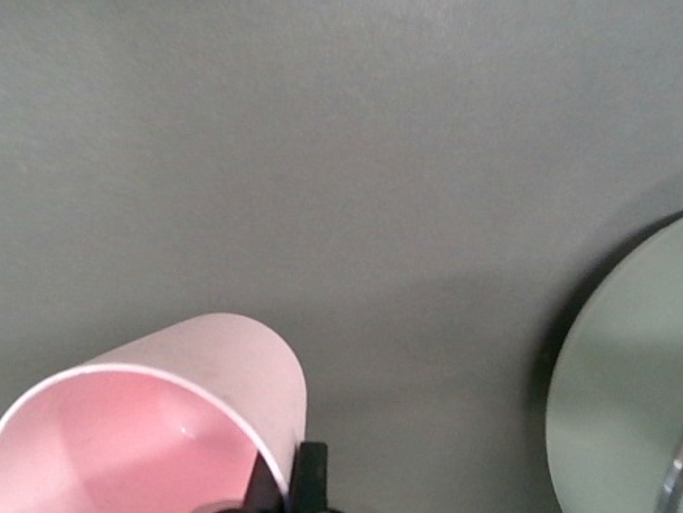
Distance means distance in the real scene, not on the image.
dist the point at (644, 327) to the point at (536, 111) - 12.4 cm
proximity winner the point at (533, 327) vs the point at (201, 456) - the point at (201, 456)
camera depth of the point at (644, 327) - 27.1 cm
